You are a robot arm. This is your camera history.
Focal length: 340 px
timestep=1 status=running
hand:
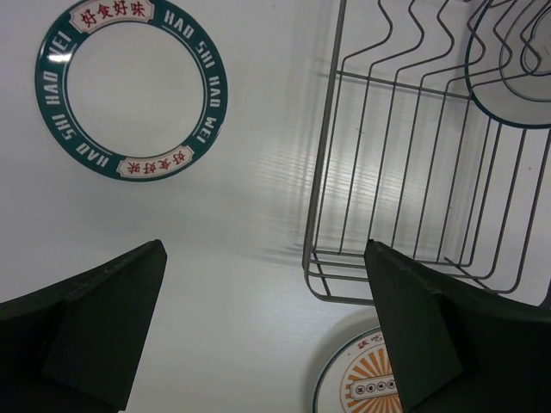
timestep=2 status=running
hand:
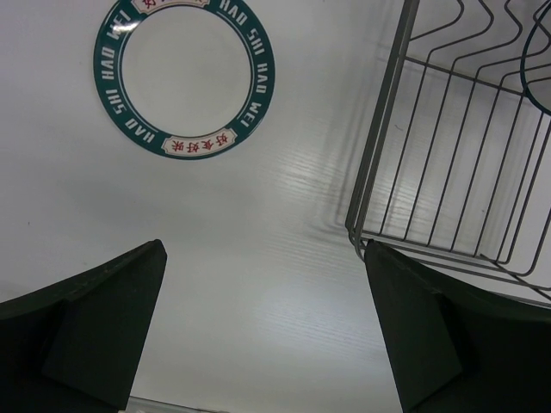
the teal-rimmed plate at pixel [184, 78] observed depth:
13.8 inches
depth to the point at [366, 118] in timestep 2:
14.9 inches
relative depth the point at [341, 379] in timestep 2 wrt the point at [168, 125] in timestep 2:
2.3 inches
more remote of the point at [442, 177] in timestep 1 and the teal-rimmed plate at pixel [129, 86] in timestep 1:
the point at [442, 177] in timestep 1
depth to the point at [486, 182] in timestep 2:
15.8 inches
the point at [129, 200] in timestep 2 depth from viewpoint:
14.2 inches
